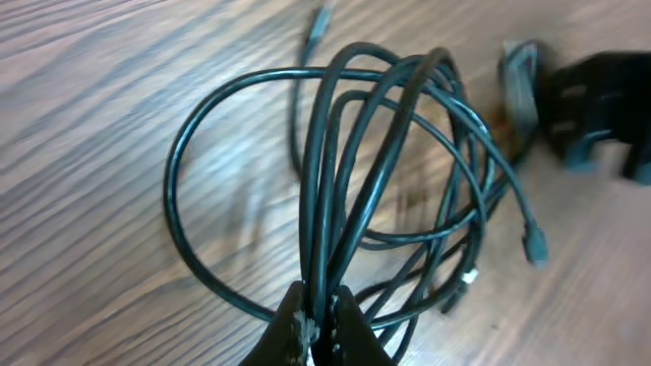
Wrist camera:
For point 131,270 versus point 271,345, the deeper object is point 131,270.
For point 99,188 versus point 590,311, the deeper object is point 590,311.
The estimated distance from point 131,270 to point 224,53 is 124 millimetres.
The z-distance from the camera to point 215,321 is 172 millimetres.
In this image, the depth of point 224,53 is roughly 183 millimetres.
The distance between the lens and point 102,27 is 163 millimetres.
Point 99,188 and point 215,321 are 88 millimetres apart.
